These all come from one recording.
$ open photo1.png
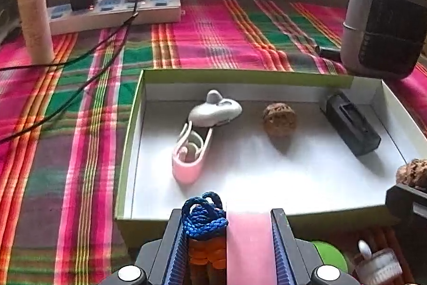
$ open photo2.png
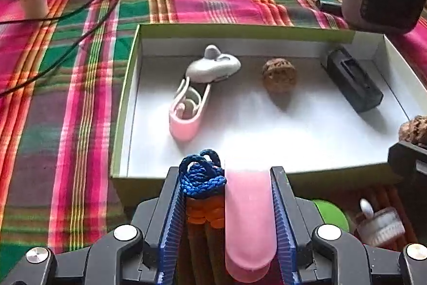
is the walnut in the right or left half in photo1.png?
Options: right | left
right
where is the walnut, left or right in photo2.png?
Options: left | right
right
